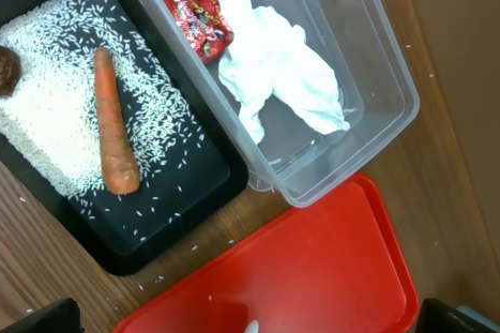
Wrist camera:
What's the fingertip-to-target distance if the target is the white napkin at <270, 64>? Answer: ~0.329 m
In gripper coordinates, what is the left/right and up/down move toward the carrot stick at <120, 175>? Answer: left 0.130 m and down 0.062 m
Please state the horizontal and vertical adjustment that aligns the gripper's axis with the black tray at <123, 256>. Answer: left 0.146 m and down 0.166 m
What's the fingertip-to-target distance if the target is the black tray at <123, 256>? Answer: ~0.336 m
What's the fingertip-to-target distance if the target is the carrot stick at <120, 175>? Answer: ~0.284 m
